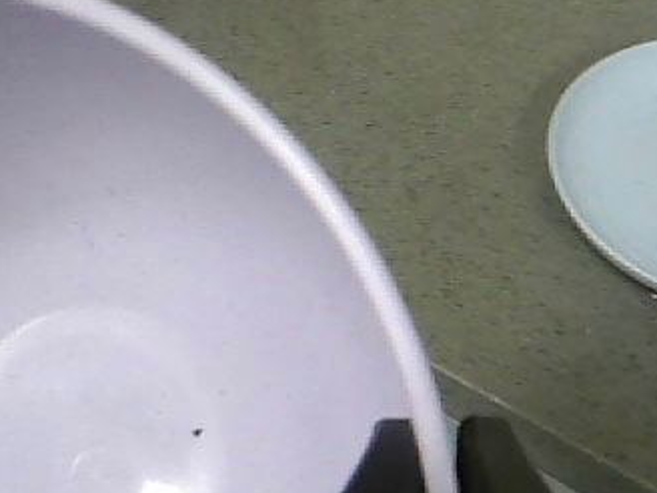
Estimate how far from the lens the surface at (391, 253) is. 55.4 centimeters
Which is the more distant of the surface at (455, 213) and the surface at (69, 77)? the surface at (455, 213)
how far apart the surface at (391, 253) and the surface at (297, 461) 39.9 centimeters
What's the depth to the surface at (397, 207)? 57.5 centimeters
distance camera the surface at (329, 479) 15.3 centimeters
I'd like the distance from the camera to the surface at (307, 339). 15.4 centimeters
Range to the surface at (297, 461)? 15.8 centimeters
